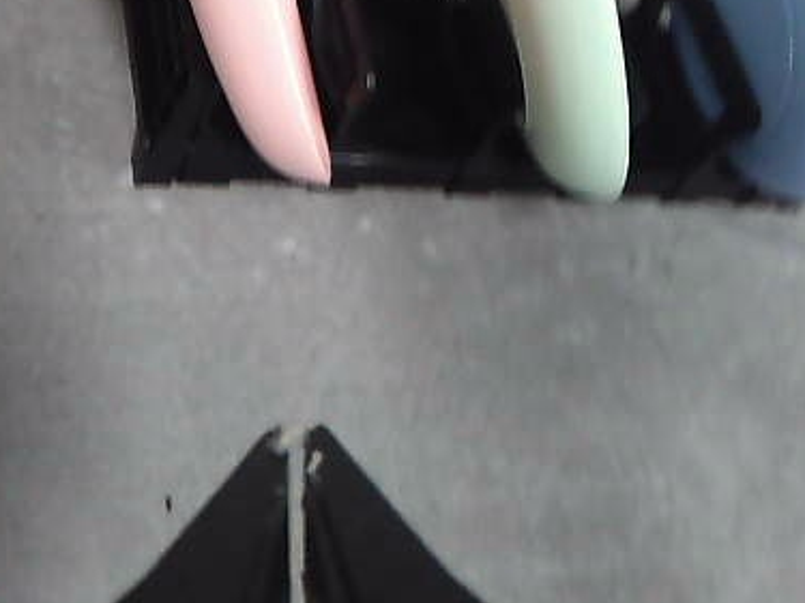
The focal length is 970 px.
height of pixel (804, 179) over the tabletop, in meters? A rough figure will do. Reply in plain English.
Relative to the tabletop, the height of pixel (804, 179) is 0.08 m.
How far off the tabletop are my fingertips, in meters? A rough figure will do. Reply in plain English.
To bring its tips level with the tabletop, the hand must descend 0.24 m.
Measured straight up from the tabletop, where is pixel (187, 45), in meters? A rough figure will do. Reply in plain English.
Measured up from the tabletop, pixel (187, 45) is at 0.08 m.
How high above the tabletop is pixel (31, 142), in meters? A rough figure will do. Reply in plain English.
Pixel (31, 142) is 0.00 m above the tabletop.
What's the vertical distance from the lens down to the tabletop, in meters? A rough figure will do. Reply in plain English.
The lens's height over the tabletop is 0.35 m.
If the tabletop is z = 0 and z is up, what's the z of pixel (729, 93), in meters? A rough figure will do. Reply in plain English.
Pixel (729, 93) is 0.07 m above the tabletop.
